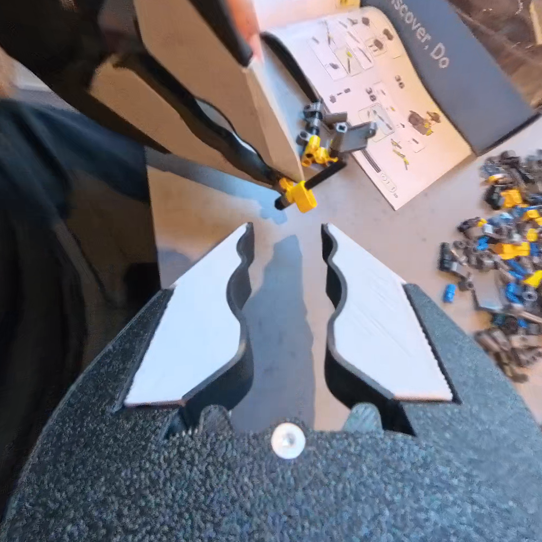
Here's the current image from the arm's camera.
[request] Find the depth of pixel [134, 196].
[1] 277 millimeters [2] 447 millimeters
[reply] [1]
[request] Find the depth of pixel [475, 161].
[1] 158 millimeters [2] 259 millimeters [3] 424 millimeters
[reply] [2]
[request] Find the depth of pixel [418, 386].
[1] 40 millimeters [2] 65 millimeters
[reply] [2]
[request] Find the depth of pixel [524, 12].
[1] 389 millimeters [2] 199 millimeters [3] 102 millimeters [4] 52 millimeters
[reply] [2]
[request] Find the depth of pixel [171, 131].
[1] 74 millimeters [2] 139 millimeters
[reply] [2]
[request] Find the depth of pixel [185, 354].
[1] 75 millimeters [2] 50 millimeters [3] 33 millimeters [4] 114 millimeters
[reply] [1]
